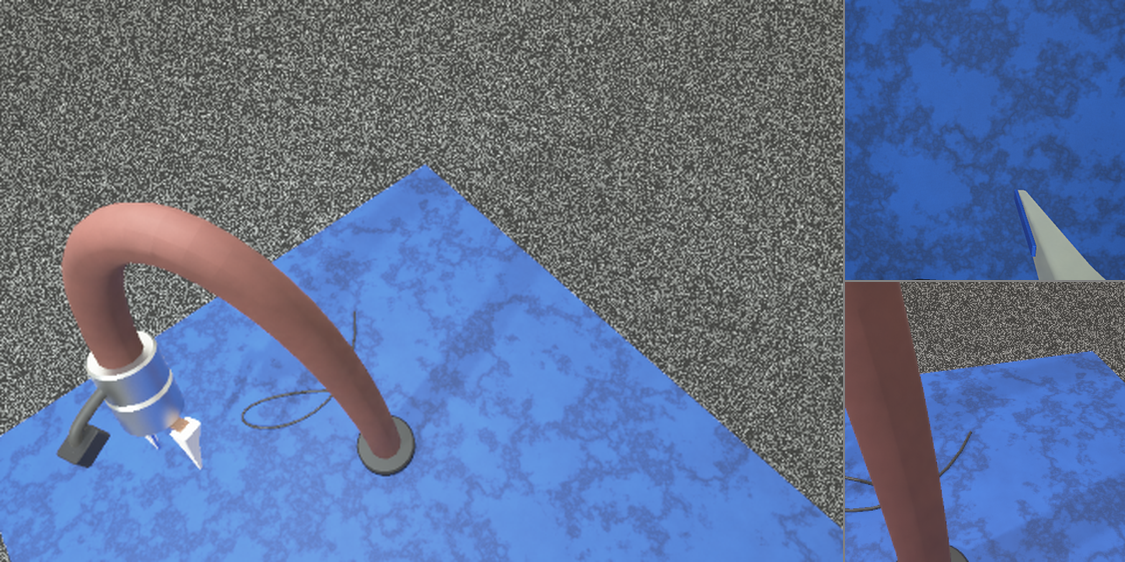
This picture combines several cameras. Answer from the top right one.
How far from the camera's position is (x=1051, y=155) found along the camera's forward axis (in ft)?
0.820

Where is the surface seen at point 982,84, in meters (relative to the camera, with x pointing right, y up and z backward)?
(-0.002, 0.038, -0.247)

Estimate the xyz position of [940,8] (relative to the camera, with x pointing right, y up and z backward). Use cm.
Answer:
(-3.0, 8.9, -24.4)

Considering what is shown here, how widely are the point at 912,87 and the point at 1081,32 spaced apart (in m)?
0.118

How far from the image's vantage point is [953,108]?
0.248 m

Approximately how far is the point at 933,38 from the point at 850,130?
8.7 centimetres

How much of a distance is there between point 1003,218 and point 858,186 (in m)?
0.106

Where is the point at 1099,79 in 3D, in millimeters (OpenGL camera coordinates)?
(74, 40, -247)

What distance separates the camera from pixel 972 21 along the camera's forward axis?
244 mm

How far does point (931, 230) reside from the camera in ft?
0.832

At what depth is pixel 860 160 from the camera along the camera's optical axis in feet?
0.822

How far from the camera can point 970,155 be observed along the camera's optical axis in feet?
0.821

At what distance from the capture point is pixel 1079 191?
25.2 centimetres

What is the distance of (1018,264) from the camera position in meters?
0.255

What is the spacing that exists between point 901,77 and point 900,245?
0.394 ft

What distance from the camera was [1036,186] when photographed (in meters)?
0.251
